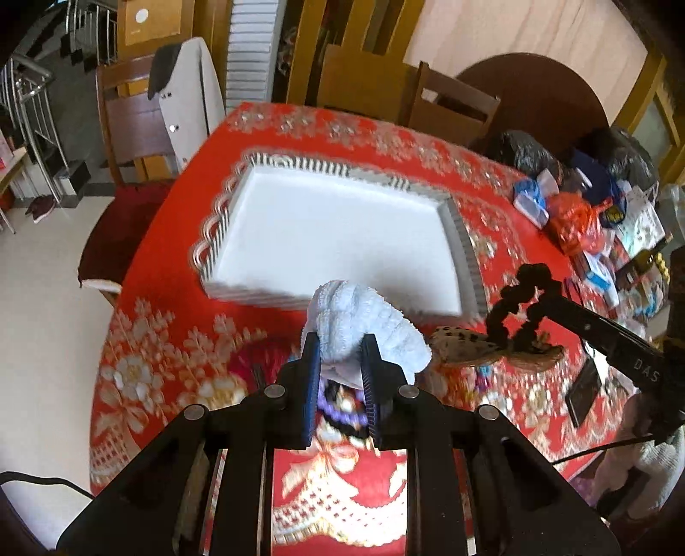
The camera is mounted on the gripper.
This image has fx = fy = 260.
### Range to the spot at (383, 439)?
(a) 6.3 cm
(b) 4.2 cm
(a)

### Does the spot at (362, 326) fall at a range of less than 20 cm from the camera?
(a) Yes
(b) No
(a)

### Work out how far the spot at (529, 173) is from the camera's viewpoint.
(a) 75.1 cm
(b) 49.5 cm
(a)

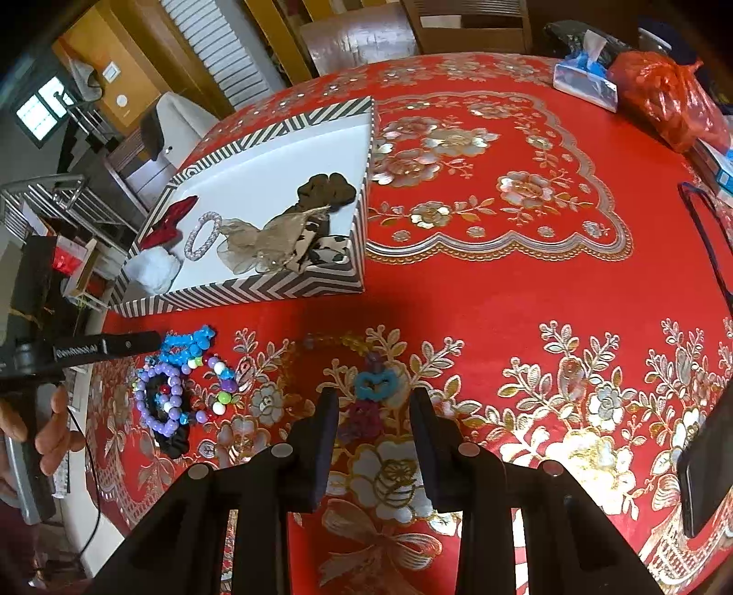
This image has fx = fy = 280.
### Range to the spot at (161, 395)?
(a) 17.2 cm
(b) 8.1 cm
(a)

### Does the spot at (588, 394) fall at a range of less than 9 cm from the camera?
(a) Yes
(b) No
(b)

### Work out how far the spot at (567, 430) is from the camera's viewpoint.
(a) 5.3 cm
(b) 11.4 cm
(b)

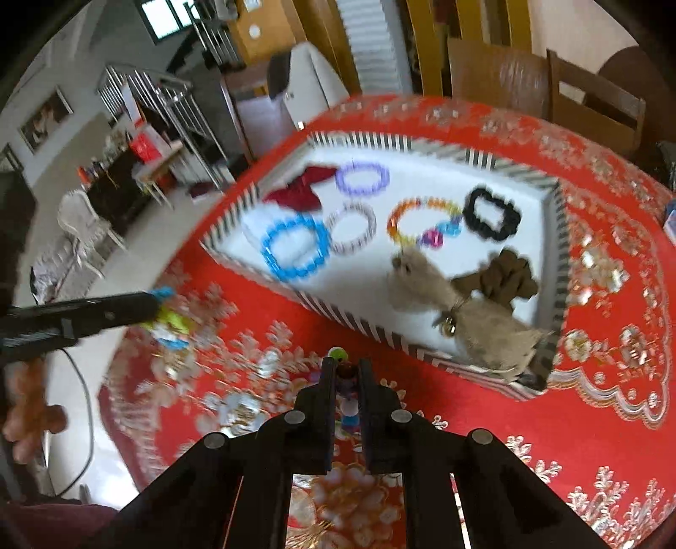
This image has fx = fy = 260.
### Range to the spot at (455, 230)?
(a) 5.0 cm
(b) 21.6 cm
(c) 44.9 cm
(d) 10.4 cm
(b)

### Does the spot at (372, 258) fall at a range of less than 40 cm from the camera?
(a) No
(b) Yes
(b)

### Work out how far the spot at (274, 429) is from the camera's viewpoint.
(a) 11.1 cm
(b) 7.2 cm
(b)

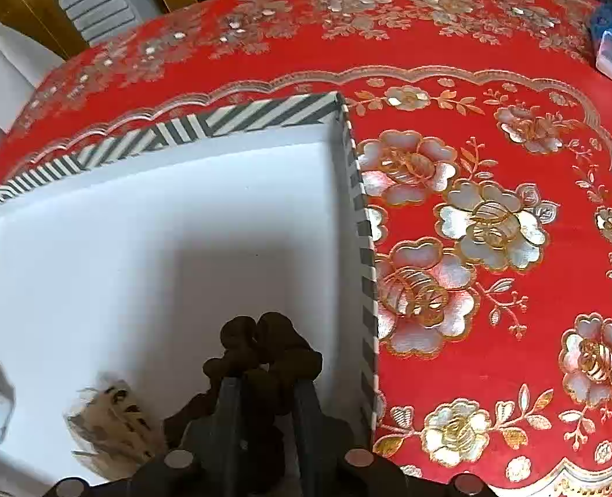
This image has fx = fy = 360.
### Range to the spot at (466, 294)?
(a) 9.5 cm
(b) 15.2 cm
(b)

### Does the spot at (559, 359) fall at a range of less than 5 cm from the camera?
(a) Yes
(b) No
(b)

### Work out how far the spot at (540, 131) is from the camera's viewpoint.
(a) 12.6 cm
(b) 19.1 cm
(b)

